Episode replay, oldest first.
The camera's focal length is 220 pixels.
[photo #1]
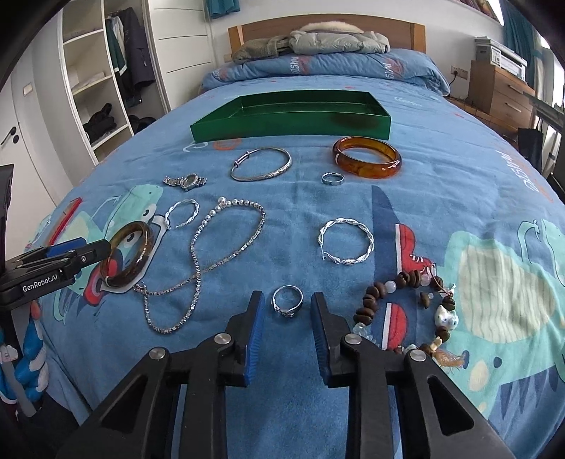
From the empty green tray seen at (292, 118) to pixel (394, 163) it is 15 cm.
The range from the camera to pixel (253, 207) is 18 cm.
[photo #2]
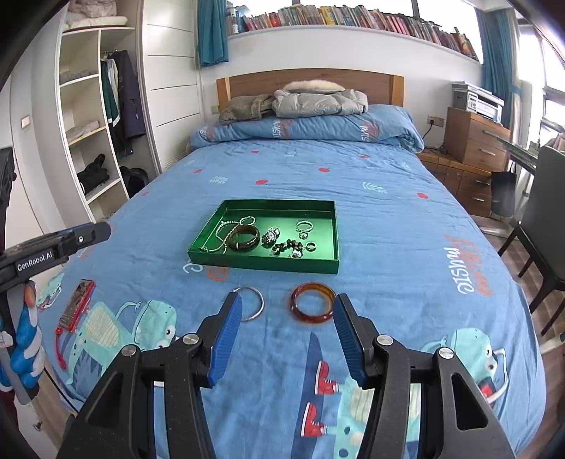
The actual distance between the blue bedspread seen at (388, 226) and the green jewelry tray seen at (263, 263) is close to 32 cm.
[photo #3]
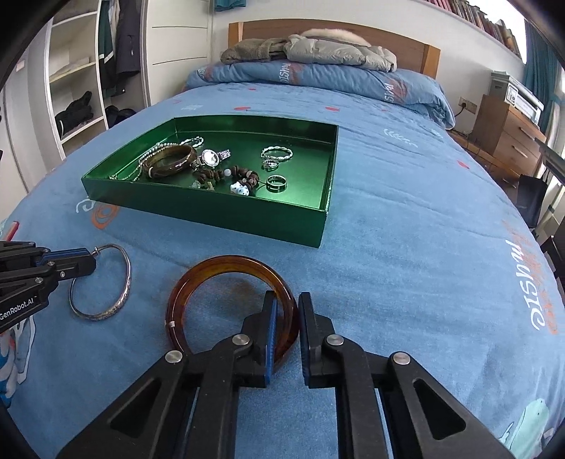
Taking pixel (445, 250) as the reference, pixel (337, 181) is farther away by 6 cm.
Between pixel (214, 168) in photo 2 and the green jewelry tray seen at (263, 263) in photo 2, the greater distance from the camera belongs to pixel (214, 168) in photo 2.
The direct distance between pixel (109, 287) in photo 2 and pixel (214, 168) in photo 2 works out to 68 cm.
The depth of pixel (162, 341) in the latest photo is 10 cm.
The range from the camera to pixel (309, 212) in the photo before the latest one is 56 cm.
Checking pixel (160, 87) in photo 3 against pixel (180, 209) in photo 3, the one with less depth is pixel (180, 209) in photo 3.
